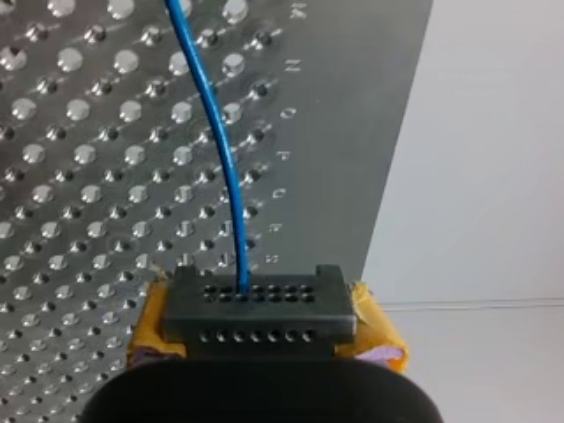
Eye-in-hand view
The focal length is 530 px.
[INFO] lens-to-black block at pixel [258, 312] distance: 11 cm
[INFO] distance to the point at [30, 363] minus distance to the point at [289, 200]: 4 cm
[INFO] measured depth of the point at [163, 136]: 22 cm
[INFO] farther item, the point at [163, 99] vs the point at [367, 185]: the point at [367, 185]
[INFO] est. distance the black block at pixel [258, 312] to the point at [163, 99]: 12 cm
